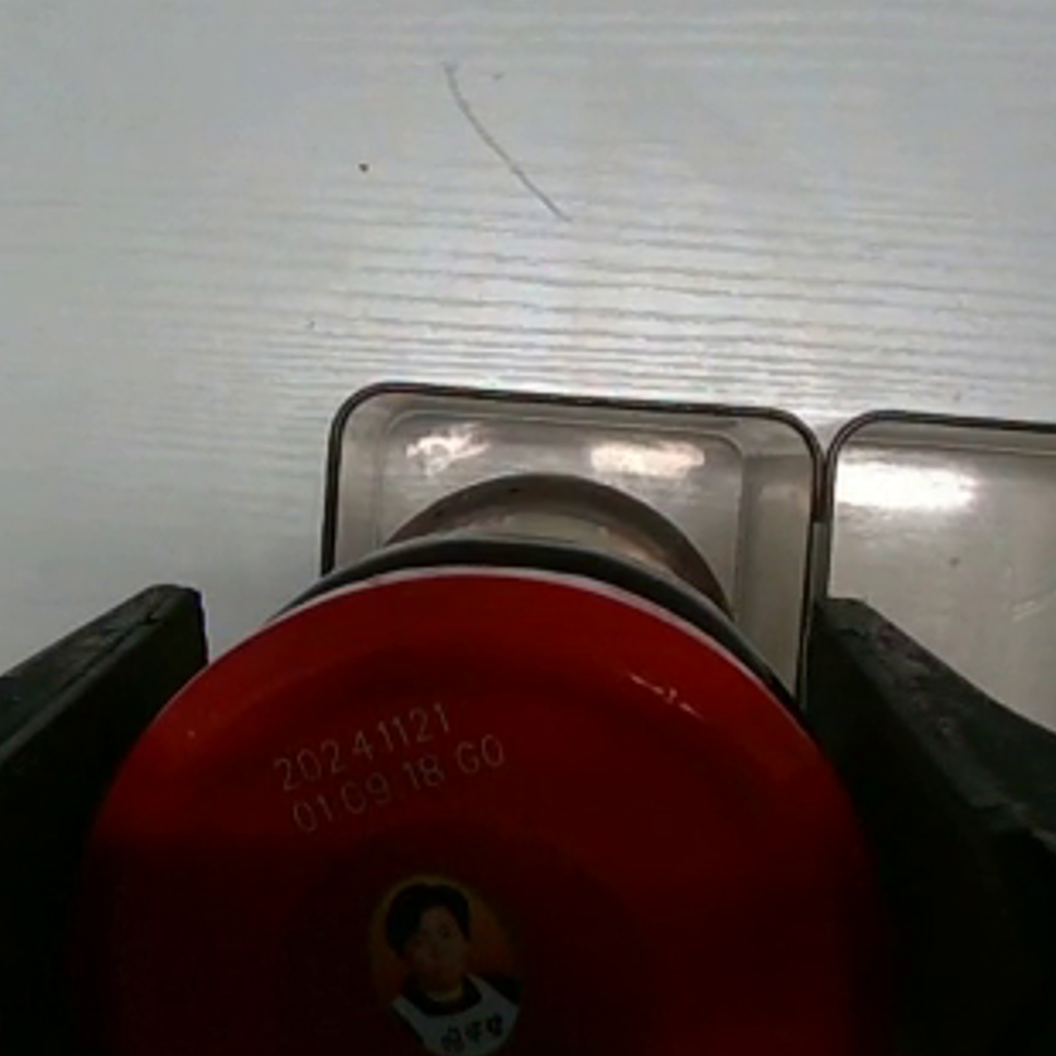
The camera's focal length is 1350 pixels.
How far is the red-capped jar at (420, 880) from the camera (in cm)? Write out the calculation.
True span ≈ 6.0 cm
Endpoints: (83, 880), (873, 880)
Span in pixels = 873 - 83 = 790 px
Depth = focal length · true span / span in pixels = 1350 · 6.0 / 790 = 10.3 cm
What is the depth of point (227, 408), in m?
0.271
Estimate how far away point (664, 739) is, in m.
0.098
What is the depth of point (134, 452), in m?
0.270
